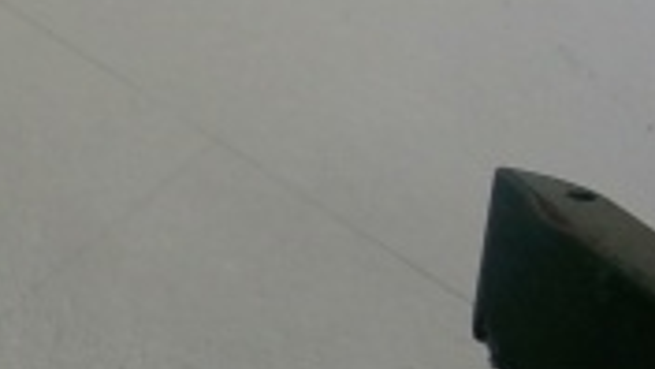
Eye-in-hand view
Which one is closer to the lens, the spot at <195, 199> or the spot at <597, 333>, in this image?

spot at <597, 333>

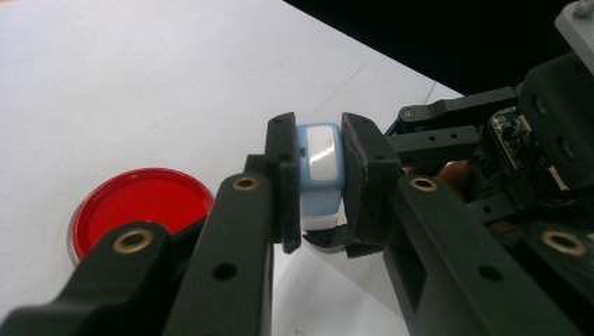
Which one is closer to the lens, the spot at <101, 45> or the small blue-and-white block near <318, 174>, in this image?

small blue-and-white block near <318, 174>

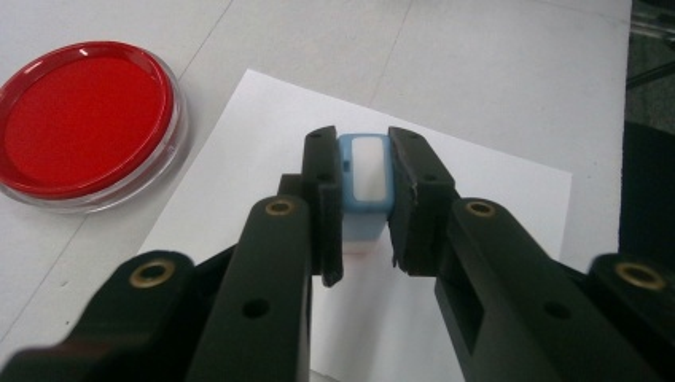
Which one is closer to the lens, the spot at <583, 250> or the spot at <475, 209>, in this image?

spot at <475, 209>

